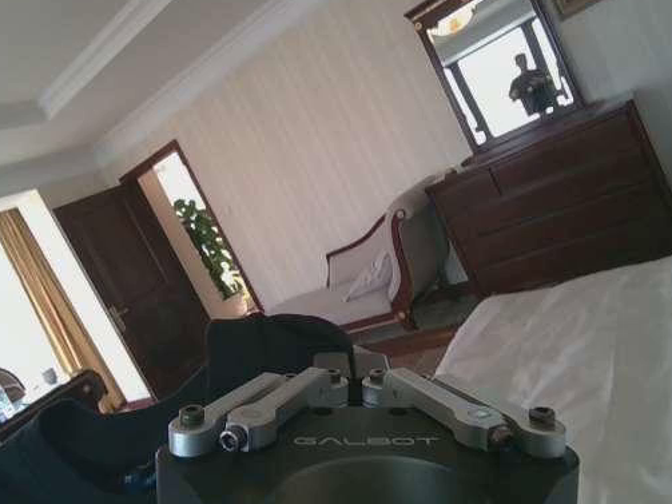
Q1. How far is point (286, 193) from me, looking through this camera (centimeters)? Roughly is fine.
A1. 404 cm

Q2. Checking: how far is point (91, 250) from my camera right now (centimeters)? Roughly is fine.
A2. 451 cm

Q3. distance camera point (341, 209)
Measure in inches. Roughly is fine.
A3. 152 in

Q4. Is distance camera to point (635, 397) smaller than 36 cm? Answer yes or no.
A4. No

